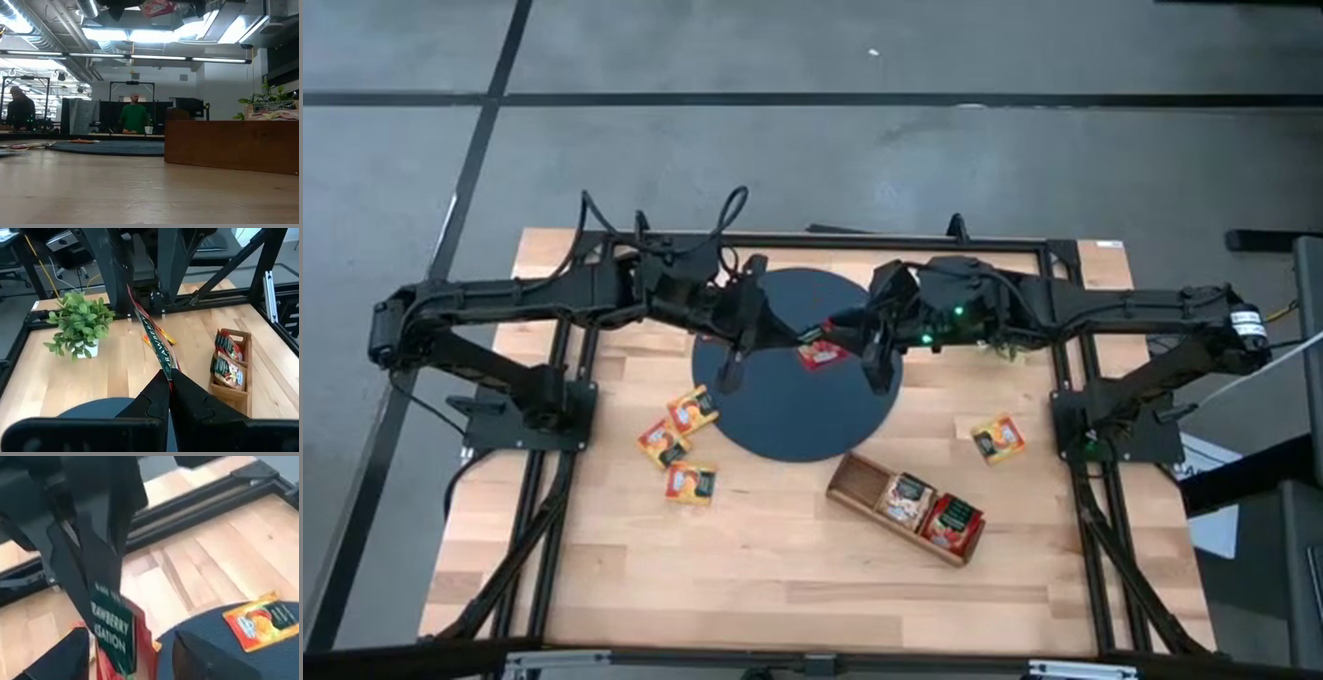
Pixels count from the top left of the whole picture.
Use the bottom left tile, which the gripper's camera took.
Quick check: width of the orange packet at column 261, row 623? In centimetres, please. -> about 7.5 cm
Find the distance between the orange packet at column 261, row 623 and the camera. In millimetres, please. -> about 457 mm
